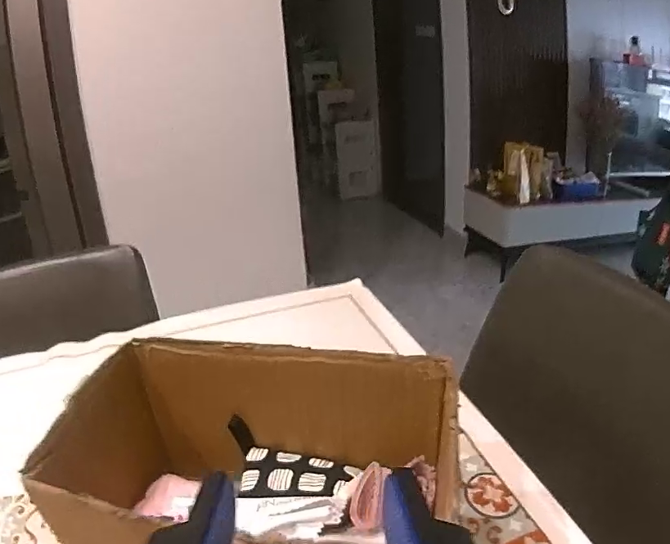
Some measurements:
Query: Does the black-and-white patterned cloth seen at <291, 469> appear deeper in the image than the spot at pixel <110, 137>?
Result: No
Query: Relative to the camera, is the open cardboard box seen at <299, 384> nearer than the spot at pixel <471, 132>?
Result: Yes
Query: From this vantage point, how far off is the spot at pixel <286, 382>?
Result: 13.0 inches
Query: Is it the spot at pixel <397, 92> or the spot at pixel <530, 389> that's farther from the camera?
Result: The spot at pixel <397, 92>
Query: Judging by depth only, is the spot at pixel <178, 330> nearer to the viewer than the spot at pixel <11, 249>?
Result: Yes
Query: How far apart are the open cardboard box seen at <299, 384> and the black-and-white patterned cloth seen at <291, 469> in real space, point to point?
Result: 2.5 inches
